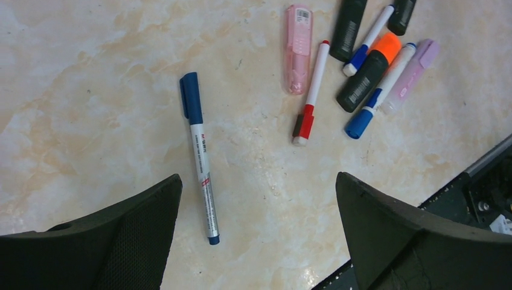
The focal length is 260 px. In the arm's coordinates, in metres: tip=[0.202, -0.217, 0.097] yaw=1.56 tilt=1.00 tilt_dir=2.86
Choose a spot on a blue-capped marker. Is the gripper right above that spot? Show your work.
Blue-capped marker: pixel (358, 124)
Going straight down, the gripper lands at: (222, 173)
Offset right in the picture: about 0.141 m
Offset up in the picture: about 0.052 m
Picture right, in the arm's axes = (cos(yaw), sin(yaw)) = (cos(1.56), sin(1.56)) = (0.011, 1.000)
Picture up, in the arm's axes = (-sin(yaw), cos(yaw)) = (-1.000, 0.011)
Move = offset right * picture right + offset up * picture up = 0.141 * (0.011, 1.000) + 0.052 * (-1.000, 0.011) = (-0.050, 0.142) m
New position = tip + move = (0.202, -0.217) + (-0.050, 0.142) = (0.152, -0.075) m
Distance to move = sqrt((-0.050)^2 + 0.142^2) = 0.151 m
Lined up (within 0.02 m)? 0.151 >= 0.02, so no
